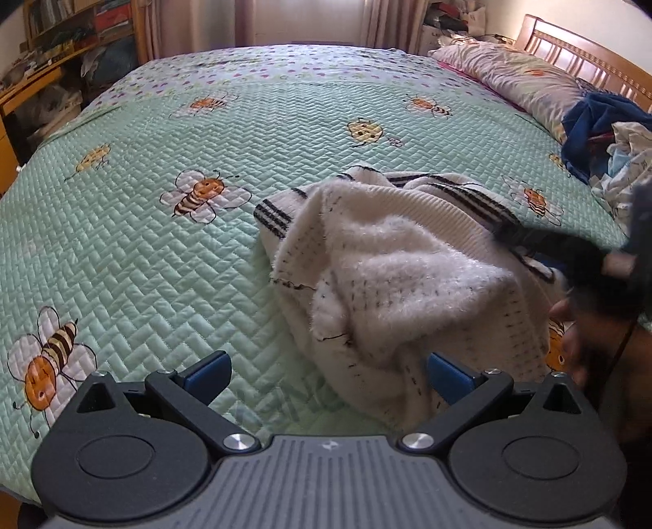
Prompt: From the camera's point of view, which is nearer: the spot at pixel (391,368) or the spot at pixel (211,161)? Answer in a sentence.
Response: The spot at pixel (391,368) is closer.

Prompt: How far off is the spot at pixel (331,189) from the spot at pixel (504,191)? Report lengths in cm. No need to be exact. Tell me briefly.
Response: Approximately 41 centimeters.

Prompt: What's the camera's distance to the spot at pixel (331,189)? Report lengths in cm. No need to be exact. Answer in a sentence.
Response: The depth is 27 centimeters.

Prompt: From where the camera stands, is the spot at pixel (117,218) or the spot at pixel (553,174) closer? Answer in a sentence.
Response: That would be the spot at pixel (117,218).

